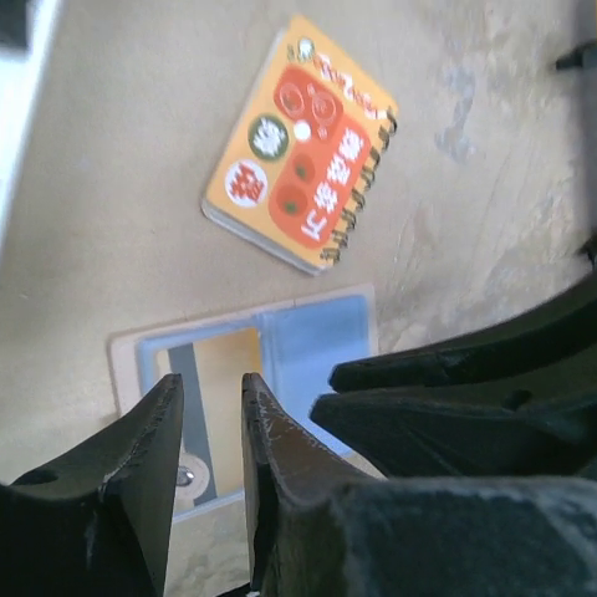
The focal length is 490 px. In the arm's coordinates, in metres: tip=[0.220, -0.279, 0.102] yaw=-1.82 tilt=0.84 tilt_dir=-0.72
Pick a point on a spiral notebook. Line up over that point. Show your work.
Spiral notebook: at (291, 180)
Where the gripper would land: (132, 336)
Gap right in the picture: about 0.080 m
Gap up in the picture: about 0.076 m
Picture right, in the arm's axes = (cos(yaw), sin(yaw)) = (cos(-1.82), sin(-1.82)) = (-0.247, -0.969)
Picture up, in the arm's axes = (-sin(yaw), cos(yaw)) = (0.969, -0.247)
Move = gap right * picture right + gap up * picture up = 0.080 * (-0.247, -0.969) + 0.076 * (0.969, -0.247) = (0.054, -0.096) m
New position = tip + move = (0.220, -0.279) + (0.054, -0.096) = (0.274, -0.375) m
Distance to move = sqrt(0.054^2 + (-0.096)^2) = 0.110 m
Already lined up (within 0.02 m)? 0.110 >= 0.02, so no
